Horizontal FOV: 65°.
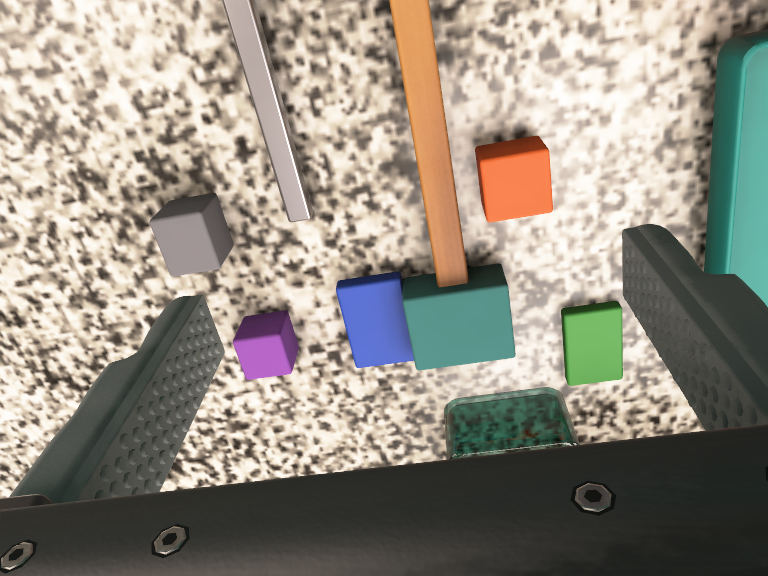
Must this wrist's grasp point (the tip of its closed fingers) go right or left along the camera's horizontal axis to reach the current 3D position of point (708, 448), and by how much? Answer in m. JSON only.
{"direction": "right", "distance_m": 0.031}

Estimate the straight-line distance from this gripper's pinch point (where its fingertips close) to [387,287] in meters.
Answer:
0.196

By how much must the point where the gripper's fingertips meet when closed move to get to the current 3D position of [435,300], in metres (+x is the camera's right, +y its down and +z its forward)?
(0.022, 0.005, 0.179)

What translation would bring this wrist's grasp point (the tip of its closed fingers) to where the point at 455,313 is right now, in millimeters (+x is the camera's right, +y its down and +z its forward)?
(34, 13, 182)

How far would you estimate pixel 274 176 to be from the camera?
1.126 feet

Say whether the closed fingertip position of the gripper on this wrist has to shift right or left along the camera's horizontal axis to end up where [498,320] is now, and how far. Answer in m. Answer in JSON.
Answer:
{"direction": "right", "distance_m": 0.058}

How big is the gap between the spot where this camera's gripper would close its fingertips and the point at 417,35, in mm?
173

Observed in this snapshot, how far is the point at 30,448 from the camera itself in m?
0.450

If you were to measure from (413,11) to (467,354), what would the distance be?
0.188 meters

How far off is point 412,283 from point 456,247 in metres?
0.038

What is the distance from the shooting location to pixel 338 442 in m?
0.436

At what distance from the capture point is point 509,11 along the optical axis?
29.9 cm

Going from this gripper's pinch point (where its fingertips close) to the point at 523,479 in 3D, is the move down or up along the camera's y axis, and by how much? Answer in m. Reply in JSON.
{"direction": "down", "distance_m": 0.021}

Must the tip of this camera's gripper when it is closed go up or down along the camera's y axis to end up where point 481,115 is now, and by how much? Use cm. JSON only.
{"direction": "up", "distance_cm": 9.3}

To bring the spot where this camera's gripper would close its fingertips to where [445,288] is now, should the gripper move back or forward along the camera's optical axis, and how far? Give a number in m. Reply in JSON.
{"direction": "forward", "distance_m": 0.182}

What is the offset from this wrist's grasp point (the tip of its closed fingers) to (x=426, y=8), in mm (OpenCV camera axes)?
(13, -131, 118)

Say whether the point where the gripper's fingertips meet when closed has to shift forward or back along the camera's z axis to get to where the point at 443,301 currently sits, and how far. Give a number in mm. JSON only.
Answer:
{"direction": "forward", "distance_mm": 179}

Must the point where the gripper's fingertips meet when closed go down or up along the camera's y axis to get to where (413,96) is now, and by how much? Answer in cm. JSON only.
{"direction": "up", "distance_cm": 9.6}

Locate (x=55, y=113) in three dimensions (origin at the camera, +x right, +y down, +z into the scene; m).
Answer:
(-0.179, -0.095, 0.331)
